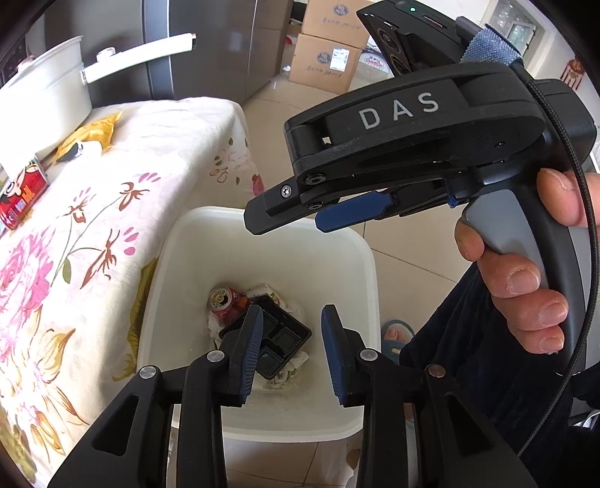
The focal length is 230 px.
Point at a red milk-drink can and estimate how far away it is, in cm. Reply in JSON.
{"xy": [228, 304], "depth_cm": 37.1}
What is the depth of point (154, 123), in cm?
22.4
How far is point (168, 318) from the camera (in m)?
0.206
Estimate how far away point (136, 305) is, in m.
0.149
